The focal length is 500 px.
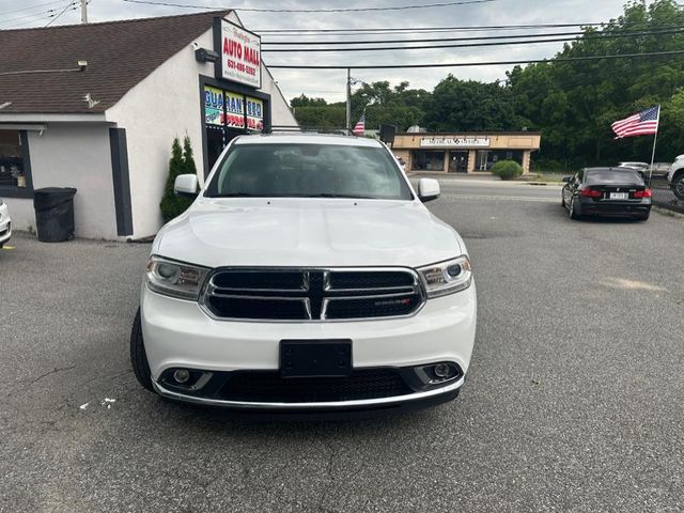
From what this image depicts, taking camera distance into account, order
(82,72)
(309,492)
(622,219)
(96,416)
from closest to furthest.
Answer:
(309,492), (96,416), (82,72), (622,219)

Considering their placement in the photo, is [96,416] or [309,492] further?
[96,416]

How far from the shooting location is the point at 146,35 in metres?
12.6

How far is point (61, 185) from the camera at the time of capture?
9961mm

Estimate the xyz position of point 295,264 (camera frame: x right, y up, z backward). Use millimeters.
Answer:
(-233, -40, -2521)

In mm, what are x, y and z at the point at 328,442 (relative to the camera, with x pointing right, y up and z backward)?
(-76, -1064, -2873)

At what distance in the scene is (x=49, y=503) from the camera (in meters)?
2.35

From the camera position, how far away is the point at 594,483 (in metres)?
2.56

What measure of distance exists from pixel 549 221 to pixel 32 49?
14481mm

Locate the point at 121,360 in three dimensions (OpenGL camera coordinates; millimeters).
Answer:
(-1751, -827, -3996)

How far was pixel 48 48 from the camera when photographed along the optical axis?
13211mm

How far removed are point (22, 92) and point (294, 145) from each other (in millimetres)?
9233

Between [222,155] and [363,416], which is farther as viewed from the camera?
[222,155]

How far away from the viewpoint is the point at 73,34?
1380 centimetres

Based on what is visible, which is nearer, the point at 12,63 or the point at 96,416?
the point at 96,416

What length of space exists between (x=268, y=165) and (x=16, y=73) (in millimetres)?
10378

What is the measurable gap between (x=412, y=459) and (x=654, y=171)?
109 ft

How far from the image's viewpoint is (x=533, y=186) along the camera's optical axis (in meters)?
30.8

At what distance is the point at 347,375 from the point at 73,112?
894 cm

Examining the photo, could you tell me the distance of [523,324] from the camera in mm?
5176

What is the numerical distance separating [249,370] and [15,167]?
10.7 metres

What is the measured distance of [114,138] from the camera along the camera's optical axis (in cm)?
942

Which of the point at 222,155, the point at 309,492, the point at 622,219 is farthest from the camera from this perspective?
the point at 622,219
